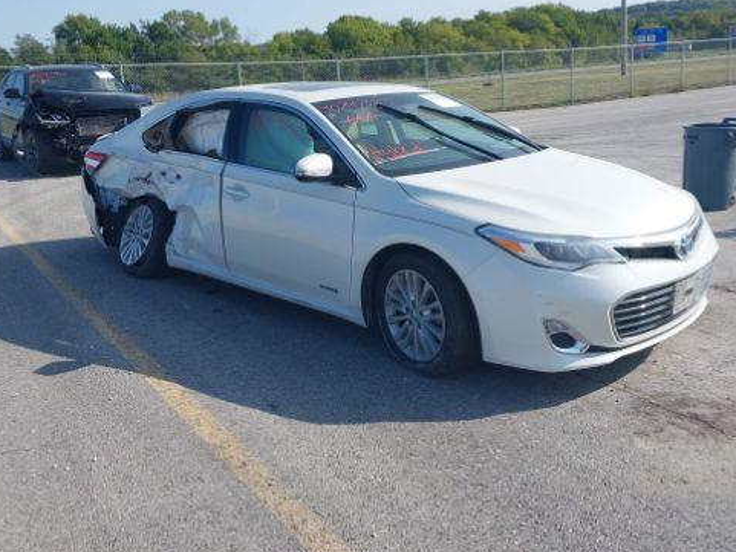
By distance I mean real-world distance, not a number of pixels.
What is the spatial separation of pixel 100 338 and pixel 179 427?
1.60 meters

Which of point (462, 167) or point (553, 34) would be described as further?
point (553, 34)

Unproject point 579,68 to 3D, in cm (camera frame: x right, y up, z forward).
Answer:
(862, 850, 3592)

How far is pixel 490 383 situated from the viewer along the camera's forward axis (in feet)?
15.9

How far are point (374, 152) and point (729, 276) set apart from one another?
3.16 meters

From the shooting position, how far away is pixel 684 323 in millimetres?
4938

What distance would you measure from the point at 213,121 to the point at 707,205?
525 cm

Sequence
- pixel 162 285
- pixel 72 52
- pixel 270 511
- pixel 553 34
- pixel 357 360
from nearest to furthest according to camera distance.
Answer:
pixel 270 511, pixel 357 360, pixel 162 285, pixel 72 52, pixel 553 34

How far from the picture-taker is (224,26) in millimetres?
68169

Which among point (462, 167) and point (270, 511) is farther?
point (462, 167)

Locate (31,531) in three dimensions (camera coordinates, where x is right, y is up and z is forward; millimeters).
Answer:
(-1340, -1016, 3494)

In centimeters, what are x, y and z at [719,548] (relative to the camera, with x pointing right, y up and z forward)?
(130, -101, 331)

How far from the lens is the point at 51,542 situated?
135 inches

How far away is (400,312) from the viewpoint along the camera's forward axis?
502cm

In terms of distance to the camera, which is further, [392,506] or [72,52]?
[72,52]

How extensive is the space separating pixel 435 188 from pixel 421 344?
2.89 ft

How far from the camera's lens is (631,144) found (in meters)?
14.9

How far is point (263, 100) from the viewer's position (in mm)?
6012

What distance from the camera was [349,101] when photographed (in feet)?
19.2

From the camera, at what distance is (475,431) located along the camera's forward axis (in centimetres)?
429

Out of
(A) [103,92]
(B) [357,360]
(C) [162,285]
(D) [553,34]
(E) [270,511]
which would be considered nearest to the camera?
(E) [270,511]

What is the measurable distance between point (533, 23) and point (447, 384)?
76.5 m

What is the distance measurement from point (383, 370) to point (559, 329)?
43.7 inches
